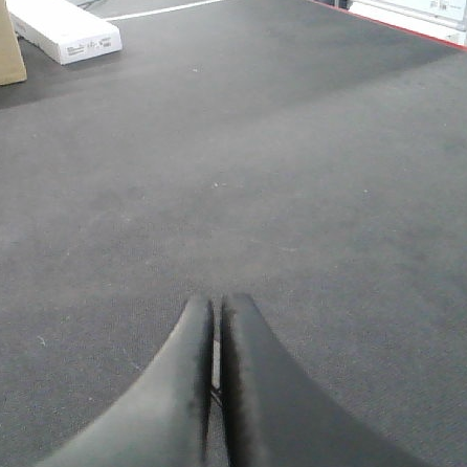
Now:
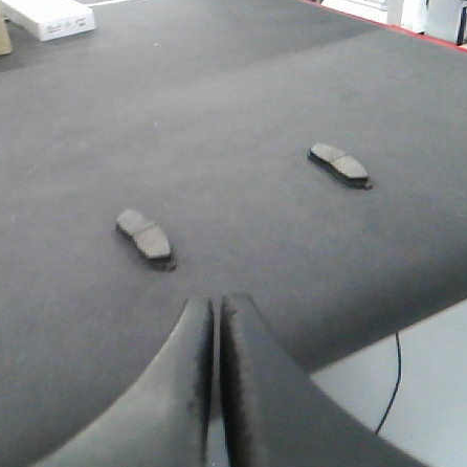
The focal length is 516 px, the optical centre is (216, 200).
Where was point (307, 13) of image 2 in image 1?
[367, 31]
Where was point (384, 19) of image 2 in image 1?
[462, 40]
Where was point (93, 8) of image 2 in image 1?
[117, 25]
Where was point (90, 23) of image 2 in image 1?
[116, 43]
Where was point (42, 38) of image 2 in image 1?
[62, 61]
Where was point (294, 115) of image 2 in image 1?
[392, 175]
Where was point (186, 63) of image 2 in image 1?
[237, 96]
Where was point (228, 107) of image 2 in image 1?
[303, 161]
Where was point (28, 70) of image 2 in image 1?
[48, 104]
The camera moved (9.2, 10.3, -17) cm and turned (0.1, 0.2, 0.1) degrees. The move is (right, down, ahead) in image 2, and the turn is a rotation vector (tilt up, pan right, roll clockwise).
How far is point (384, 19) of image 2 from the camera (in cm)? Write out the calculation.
Same point in image 1: (462, 40)
Lens distortion: small
Corrected for the turn = (462, 40) rotated by (-0.1, -0.2, -0.1) degrees = (459, 41)
Parallax in x = 459 − 384 = 75 px
Pixels from centre = 459 − 216 = 243 px
Depth = (focal length × move right − pixels from centre × move ahead) ÷ parallax = (516 × 9.2 − 243 × (-17)) ÷ 75 = (4747.2 − (-4131)) ÷ 75 = 8878.2 ÷ 75 = 118.4 cm
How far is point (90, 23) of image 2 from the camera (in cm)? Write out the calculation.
Same point in image 1: (116, 43)
Lens distortion: small
Corrected for the turn = (116, 43) rotated by (-0.1, -0.2, -0.1) degrees = (114, 44)
Parallax in x = 114 − 90 = 24 px
Pixels from centre = 114 − 216 = -102 px
Depth = (focal length × move right − pixels from centre × move ahead) ÷ parallax = (516 × 9.2 − (-102) × (-17)) ÷ 24 = (4747.2 − 1734) ÷ 24 = 3013.2 ÷ 24 = 125.5 cm
